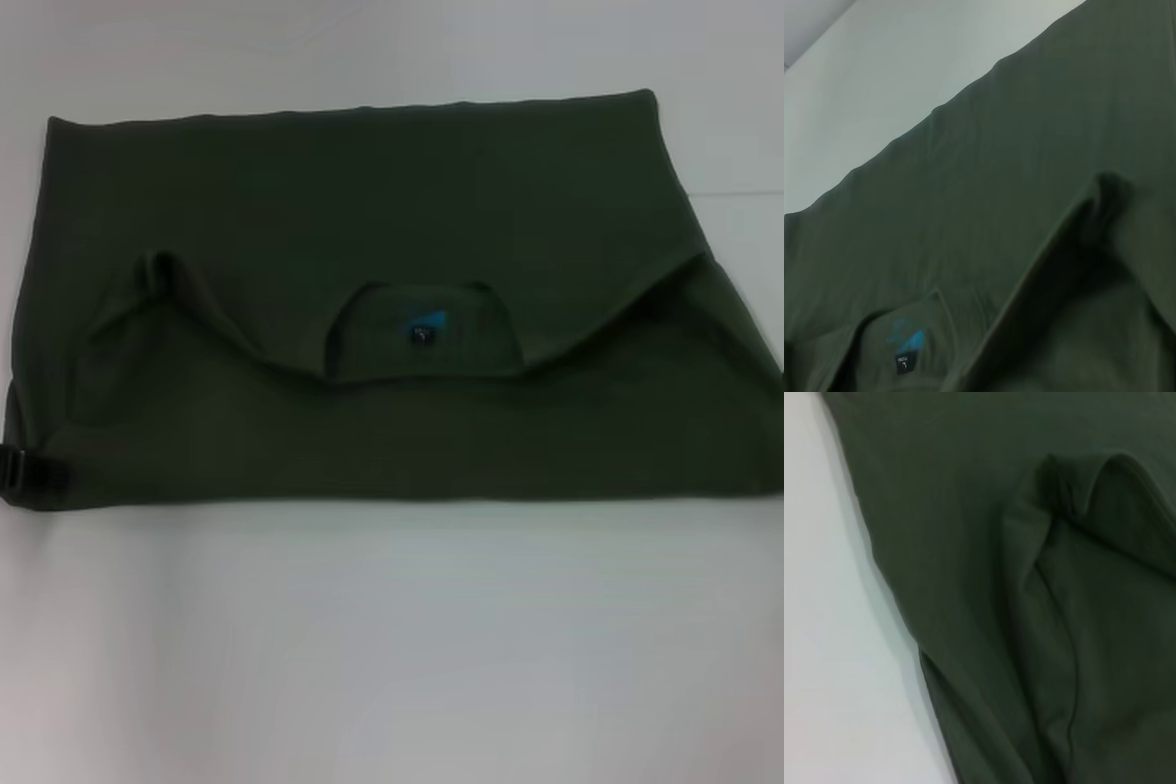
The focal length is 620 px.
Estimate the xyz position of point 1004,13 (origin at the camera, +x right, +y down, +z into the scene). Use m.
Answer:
(0.023, -0.173, 0.601)

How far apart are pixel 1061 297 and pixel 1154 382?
0.07 meters

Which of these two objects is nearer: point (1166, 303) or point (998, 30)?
point (1166, 303)

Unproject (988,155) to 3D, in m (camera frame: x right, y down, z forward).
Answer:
(0.006, -0.031, 0.489)

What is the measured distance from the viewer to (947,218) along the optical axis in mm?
487

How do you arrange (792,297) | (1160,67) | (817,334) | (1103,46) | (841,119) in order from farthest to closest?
(841,119)
(792,297)
(817,334)
(1103,46)
(1160,67)

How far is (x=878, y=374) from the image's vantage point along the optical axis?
0.44 m

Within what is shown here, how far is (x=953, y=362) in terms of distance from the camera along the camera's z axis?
388 mm

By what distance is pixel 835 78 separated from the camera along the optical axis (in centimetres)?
92.9

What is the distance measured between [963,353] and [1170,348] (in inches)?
5.66

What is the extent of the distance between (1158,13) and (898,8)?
1.696ft

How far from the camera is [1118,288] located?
0.32 metres

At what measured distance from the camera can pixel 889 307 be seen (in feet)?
1.57

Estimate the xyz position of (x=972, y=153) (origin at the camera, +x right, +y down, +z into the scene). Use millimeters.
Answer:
(-6, -35, 510)

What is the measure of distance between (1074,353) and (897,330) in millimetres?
171

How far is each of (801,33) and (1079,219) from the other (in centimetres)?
98.3

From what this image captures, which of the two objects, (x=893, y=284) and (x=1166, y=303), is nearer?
(x=1166, y=303)

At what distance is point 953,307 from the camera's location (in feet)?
1.38

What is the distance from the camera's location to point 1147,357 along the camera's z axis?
28.8 centimetres

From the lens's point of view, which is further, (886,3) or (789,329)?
(886,3)

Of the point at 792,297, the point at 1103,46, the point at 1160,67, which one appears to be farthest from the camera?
the point at 792,297

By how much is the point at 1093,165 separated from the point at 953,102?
227 millimetres

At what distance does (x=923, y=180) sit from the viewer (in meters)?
0.55
